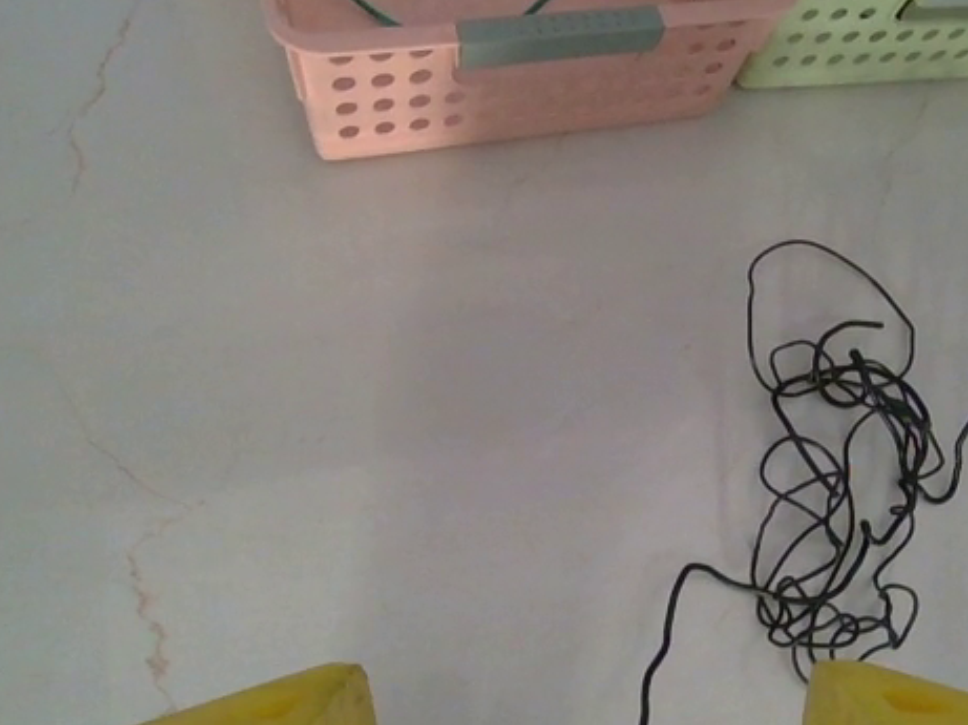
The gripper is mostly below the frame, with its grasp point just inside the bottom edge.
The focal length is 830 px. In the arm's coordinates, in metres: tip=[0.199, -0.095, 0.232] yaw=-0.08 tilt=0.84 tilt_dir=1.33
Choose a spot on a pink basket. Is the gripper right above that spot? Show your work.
Pink basket: pixel (433, 76)
Where the gripper would land: (480, 716)
Error right in the image ~ -0.030 m
Error up in the image ~ 0.226 m
Image right, in the arm's axes = (cos(yaw), sin(yaw)) = (cos(-0.08), sin(-0.08)) = (0.997, -0.080)
Image up, in the arm's axes = (-sin(yaw), cos(yaw)) = (0.080, 0.997)
Move = error right * image right + error up * image up = -0.030 * (0.997, -0.080) + 0.226 * (0.080, 0.997) = (-0.012, 0.228) m
Goal = tip + move = (0.199, -0.095) + (-0.012, 0.228) = (0.187, 0.133) m
Distance to move = sqrt((-0.012)**2 + 0.228**2) = 0.228 m
Lined up (within 0.02 m)? 0.228 >= 0.02, so no
